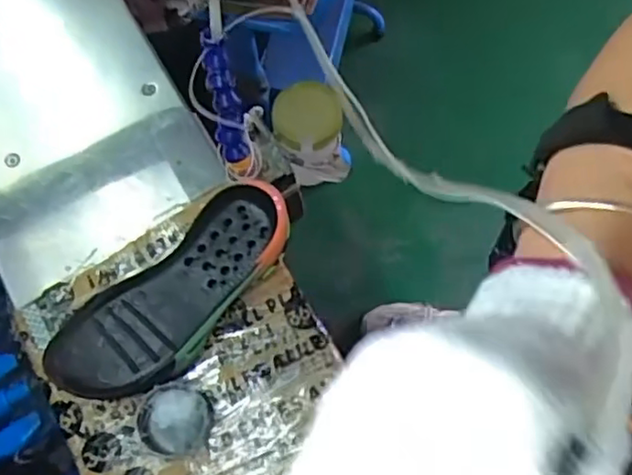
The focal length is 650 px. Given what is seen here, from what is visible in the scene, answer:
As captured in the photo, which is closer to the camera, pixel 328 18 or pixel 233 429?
pixel 233 429

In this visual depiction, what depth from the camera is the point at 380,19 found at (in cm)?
153.0

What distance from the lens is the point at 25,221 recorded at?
63.8 cm

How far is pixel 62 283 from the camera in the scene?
618 millimetres

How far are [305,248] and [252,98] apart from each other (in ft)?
1.141

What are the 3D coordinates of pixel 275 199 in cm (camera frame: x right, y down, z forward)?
(-3.6, -3.4, 58.0)

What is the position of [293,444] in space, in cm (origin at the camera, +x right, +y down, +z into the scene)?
(-2.0, 18.0, 56.5)

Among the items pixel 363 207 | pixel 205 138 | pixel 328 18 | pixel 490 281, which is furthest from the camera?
pixel 363 207

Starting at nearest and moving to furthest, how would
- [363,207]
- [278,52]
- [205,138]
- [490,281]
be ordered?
[490,281], [205,138], [278,52], [363,207]

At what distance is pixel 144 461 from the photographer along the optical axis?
1.833 ft

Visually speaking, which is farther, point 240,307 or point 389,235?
point 389,235

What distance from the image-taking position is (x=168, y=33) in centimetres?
106.7

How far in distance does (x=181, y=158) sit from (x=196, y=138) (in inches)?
1.00

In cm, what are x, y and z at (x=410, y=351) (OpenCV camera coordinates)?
(2.6, 3.1, 17.8)

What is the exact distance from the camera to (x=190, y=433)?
56.3 centimetres

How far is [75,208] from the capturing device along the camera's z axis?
0.648 m

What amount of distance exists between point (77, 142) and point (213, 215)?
0.975 meters

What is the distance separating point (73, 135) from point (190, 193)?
92.0 centimetres

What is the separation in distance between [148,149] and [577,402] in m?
0.564

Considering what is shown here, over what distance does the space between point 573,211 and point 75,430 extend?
48.1 cm

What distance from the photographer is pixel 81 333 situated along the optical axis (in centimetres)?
57.2

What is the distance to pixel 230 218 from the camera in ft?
1.978
